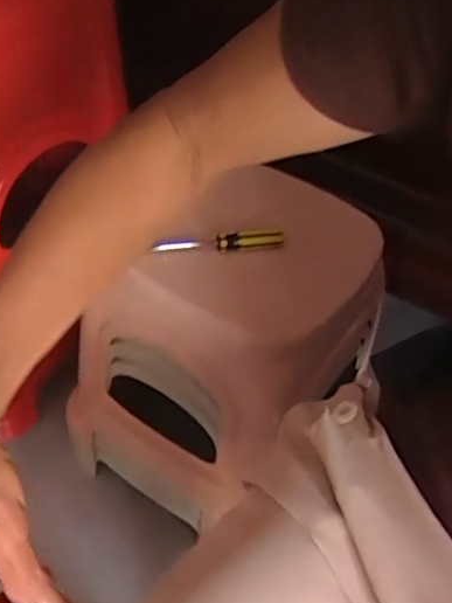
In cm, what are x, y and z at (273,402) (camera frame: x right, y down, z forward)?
(4.6, 9.7, 63.1)

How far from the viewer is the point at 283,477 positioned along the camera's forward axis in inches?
16.51

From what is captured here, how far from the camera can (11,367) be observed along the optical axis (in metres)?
0.310

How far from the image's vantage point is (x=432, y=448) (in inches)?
14.71

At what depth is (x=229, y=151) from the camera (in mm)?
369

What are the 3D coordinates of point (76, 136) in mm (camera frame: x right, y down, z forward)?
(-189, -208, 823)

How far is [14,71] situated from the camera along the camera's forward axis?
71.7 centimetres

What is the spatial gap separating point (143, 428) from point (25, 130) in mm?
376

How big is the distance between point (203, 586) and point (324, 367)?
356mm

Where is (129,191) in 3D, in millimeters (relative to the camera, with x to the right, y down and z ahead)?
(-53, -60, 355)

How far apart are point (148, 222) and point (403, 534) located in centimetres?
22.5

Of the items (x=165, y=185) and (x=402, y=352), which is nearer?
(x=165, y=185)

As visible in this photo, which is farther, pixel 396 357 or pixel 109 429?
pixel 109 429

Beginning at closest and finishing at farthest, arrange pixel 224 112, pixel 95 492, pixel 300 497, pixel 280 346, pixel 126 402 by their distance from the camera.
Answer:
pixel 224 112 → pixel 300 497 → pixel 280 346 → pixel 126 402 → pixel 95 492

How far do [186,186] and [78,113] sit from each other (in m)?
0.494

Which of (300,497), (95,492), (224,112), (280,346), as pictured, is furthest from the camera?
(95,492)

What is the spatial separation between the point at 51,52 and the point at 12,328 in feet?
1.763

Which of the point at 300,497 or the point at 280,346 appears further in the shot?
the point at 280,346

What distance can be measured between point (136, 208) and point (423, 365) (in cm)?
19.5

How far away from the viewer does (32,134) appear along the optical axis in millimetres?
772

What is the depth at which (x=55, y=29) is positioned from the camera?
0.730m

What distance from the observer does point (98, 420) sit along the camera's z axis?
2.673 feet

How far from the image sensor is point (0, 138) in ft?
2.440
